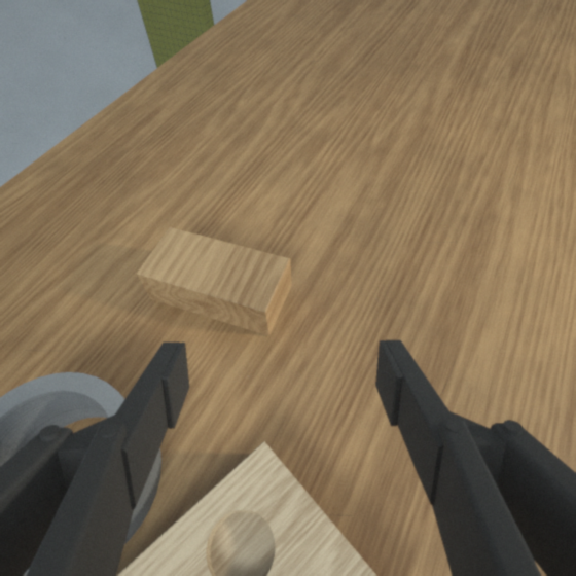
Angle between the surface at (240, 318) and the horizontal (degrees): 90 deg
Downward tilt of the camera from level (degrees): 55 deg
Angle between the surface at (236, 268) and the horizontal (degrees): 0 deg
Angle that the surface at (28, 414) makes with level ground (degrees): 90 deg
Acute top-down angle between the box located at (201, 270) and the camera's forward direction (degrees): 67 deg
